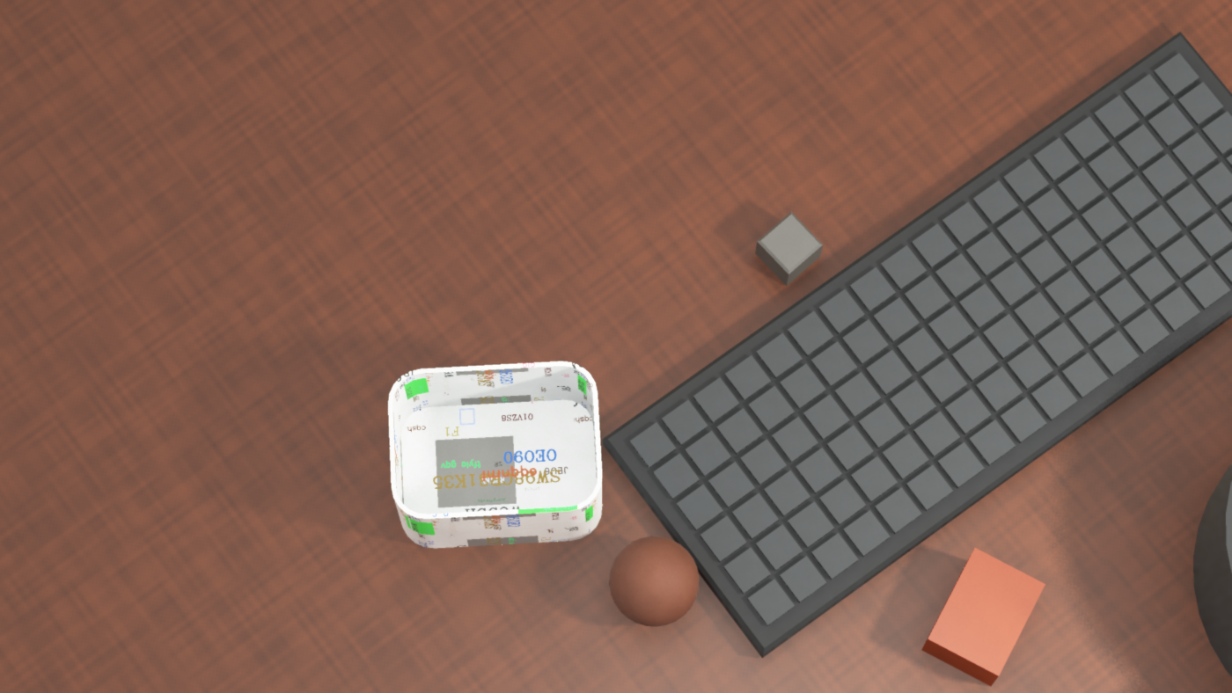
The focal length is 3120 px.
Prompt: What distance separates the keyboard seen at x=949, y=351 from the camera? Tell me briefly.
Response: From the lens, the keyboard seen at x=949, y=351 is about 1.52 m away.

Prompt: How far does the camera sit from the ball seen at x=654, y=581? Tell me briefly.
Response: From where the picture was taken, the ball seen at x=654, y=581 is about 1.46 m away.

Prompt: The bin seen at x=495, y=454 — depth? Tell me briefly.
Response: From where the picture was taken, the bin seen at x=495, y=454 is about 1.51 m away.

Prompt: Let me know the depth of the block seen at x=983, y=616. Tell me briefly.
Response: The block seen at x=983, y=616 has a depth from the camera of 1.47 m.

